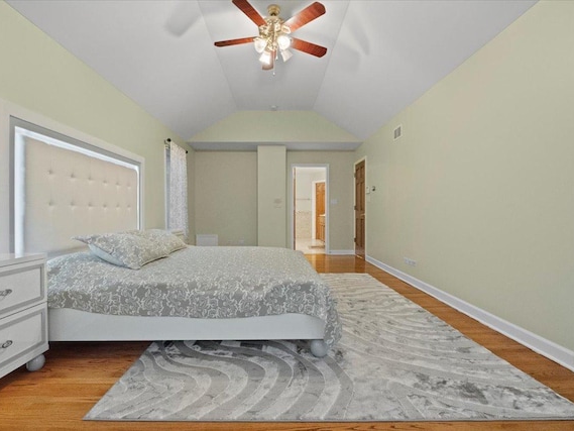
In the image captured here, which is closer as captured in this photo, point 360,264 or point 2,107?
point 2,107

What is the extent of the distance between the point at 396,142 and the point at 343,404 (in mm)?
3500

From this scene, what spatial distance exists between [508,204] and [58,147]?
339 cm

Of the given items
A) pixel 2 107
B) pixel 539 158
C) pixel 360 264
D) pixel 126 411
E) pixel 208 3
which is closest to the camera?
pixel 126 411

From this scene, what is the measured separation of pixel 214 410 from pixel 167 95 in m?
3.48

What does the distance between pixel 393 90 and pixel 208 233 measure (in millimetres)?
4384

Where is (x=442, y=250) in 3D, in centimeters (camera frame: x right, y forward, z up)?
(161, 285, -37)

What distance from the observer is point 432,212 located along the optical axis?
119 inches

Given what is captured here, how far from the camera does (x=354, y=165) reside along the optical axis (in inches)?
234

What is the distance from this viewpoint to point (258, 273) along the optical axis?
69.9 inches

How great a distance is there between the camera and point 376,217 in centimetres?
466

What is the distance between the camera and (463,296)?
254 centimetres

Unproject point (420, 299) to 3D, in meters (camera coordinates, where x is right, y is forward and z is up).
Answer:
(1.38, 2.85, -0.88)

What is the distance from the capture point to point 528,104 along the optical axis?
6.27ft

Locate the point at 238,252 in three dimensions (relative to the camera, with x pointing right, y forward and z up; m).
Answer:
(-0.49, 2.61, -0.37)

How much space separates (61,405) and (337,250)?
17.5ft

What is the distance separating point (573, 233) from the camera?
5.39ft

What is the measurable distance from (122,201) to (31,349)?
5.12 ft

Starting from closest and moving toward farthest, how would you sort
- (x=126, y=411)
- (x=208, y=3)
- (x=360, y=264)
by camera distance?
(x=126, y=411), (x=208, y=3), (x=360, y=264)

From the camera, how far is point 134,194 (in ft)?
9.52

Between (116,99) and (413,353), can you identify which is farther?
(116,99)

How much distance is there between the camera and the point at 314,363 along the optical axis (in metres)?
1.60

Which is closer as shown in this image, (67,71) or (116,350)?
(116,350)
